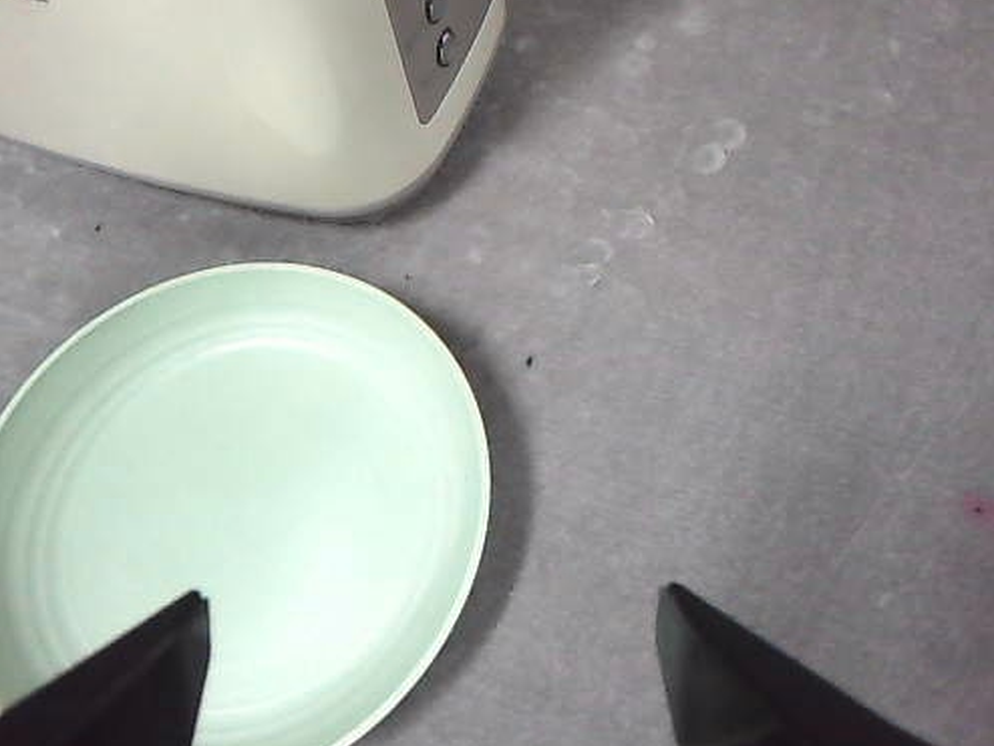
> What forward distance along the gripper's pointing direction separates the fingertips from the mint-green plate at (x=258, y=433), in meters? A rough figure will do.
Looks like 0.22 m.
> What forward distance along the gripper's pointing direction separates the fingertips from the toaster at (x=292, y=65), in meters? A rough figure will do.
Looks like 0.22 m.
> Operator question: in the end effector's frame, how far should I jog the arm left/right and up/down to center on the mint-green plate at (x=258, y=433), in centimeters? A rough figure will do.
Move 7 cm to the left and 7 cm down.
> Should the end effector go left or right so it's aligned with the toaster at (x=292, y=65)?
It's left for the toaster at (x=292, y=65).
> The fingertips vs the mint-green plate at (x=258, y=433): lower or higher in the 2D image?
The fingertips are lower in the 2D image.
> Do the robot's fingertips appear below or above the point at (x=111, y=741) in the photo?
The robot's fingertips appear above the point at (x=111, y=741) in the photo.
